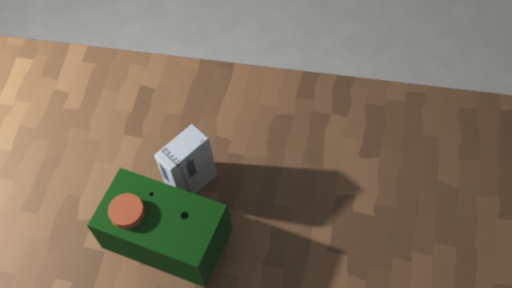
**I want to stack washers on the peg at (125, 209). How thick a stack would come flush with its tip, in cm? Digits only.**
1

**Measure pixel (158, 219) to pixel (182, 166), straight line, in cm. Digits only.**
7

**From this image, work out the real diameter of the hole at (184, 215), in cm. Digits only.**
1

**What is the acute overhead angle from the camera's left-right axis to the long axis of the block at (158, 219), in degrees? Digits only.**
22

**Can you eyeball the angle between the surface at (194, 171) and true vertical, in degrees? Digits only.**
0

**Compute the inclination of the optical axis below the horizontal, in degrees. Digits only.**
59

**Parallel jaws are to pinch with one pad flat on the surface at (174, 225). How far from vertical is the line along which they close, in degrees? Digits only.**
0

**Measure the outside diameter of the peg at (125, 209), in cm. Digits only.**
4

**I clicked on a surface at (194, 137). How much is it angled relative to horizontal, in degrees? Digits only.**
0

